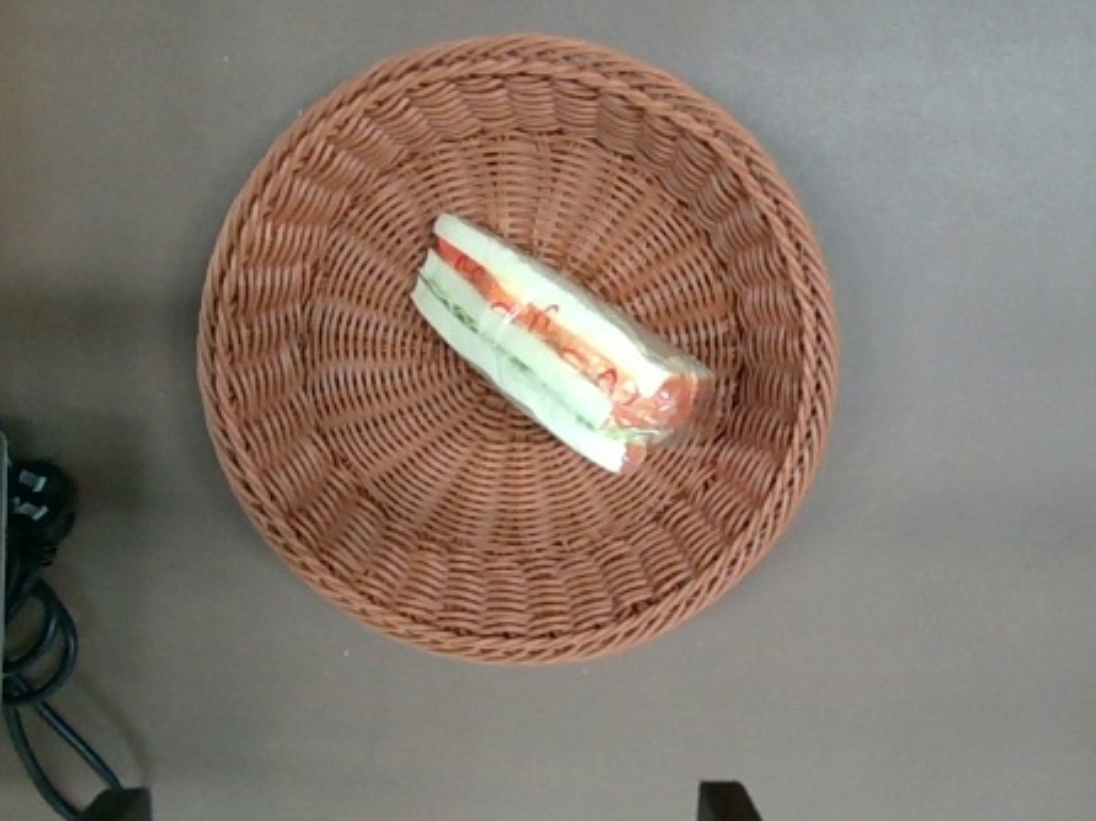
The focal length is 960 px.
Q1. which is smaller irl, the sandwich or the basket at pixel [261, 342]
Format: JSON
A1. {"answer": "sandwich"}

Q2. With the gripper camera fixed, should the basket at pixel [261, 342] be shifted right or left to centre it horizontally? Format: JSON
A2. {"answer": "right"}

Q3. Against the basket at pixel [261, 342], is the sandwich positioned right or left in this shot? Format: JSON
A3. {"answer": "right"}

